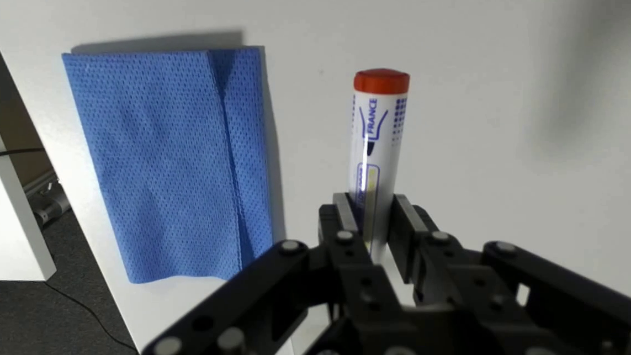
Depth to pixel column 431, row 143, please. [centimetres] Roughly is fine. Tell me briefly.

Estimated at 28 cm.

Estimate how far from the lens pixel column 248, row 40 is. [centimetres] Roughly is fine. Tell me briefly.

26 cm from the camera.

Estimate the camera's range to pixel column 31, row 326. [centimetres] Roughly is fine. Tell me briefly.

Somewhere near 166 cm.

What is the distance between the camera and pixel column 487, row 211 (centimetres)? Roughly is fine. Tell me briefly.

Pixel column 487, row 211 sits about 30 cm away.

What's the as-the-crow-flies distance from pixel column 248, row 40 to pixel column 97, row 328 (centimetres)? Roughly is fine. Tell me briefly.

Estimated: 175 cm.

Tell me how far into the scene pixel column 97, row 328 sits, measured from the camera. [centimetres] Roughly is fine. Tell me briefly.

Looks like 162 cm.

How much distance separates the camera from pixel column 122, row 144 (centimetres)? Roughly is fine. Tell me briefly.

About 29 cm from the camera.

